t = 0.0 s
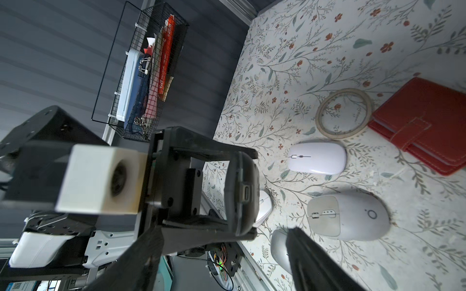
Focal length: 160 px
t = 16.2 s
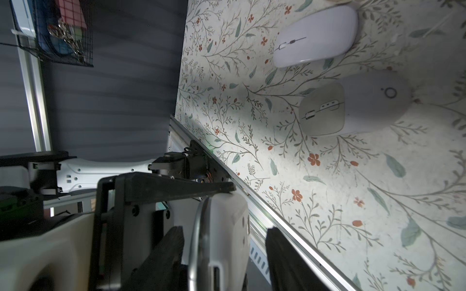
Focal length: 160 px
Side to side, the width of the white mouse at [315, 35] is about 6 centimeters.
